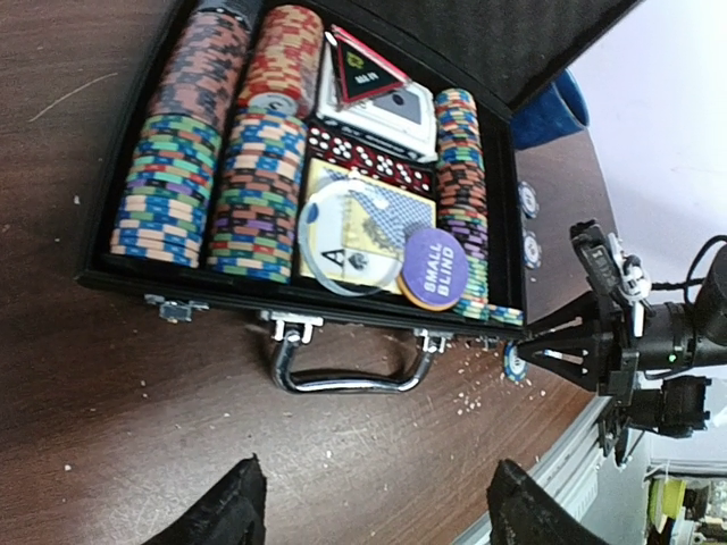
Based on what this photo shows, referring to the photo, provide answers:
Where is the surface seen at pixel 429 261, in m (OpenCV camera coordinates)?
(0.033, -0.013, 0.220)

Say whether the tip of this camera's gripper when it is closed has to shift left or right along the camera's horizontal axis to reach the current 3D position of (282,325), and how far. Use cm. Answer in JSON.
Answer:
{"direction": "left", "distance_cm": 4.4}

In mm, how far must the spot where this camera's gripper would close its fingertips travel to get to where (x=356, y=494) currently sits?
143

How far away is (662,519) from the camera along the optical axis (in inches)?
23.62

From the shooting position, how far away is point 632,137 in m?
0.564

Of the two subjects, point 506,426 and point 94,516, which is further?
point 506,426

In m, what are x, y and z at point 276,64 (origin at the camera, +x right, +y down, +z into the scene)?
(-0.050, -0.114, 0.172)

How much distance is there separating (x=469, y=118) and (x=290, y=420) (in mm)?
244

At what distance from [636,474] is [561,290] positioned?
1.587 feet

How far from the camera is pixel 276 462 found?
7.35 inches

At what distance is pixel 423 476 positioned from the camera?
246mm

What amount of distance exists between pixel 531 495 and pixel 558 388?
355mm

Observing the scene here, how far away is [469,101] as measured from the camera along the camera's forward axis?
0.273 metres

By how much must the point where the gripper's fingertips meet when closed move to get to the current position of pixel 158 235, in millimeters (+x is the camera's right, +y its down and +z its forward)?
(-83, -71, 35)

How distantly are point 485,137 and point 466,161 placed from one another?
0.079 m

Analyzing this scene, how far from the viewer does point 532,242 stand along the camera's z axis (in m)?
0.372

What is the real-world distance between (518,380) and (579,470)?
205mm

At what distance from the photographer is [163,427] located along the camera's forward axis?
0.510 feet

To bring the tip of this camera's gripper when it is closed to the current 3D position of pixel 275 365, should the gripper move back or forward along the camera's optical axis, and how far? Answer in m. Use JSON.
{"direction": "forward", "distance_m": 0.088}

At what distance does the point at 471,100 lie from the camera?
27.7cm

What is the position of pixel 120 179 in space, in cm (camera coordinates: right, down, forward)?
(-10.7, -4.4, 13.4)

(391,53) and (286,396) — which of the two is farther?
(391,53)

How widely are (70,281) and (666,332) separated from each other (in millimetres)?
388

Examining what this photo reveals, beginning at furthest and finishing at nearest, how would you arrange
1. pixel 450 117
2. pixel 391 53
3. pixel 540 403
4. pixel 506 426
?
pixel 540 403 → pixel 506 426 → pixel 450 117 → pixel 391 53

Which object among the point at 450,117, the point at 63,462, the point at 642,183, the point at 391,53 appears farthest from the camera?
the point at 642,183

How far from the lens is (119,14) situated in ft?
0.513
